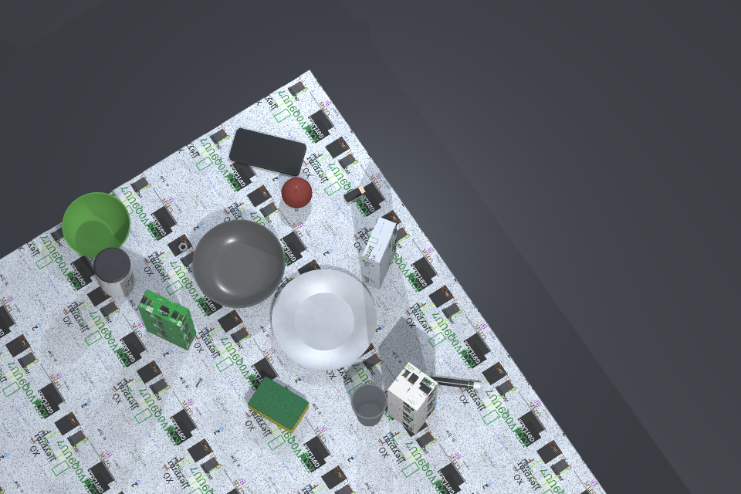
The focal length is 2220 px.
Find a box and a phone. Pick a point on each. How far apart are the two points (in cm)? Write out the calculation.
Box: at (167, 319), depth ≈ 428.6 cm
Phone: at (268, 152), depth ≈ 457.4 cm
Gap across the image ≈ 38.2 cm
Depth gap = 457.4 - 428.6 = 28.8 cm
Straight-line distance = √(gap across the image² + depth gap²) = √(38.2² + 28.8²) = 47.8 cm
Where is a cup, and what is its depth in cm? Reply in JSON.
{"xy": [369, 404], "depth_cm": 442.0}
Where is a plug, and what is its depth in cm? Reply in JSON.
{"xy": [353, 194], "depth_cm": 454.5}
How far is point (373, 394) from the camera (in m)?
4.368
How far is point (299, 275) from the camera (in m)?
4.484
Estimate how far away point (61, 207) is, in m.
5.189
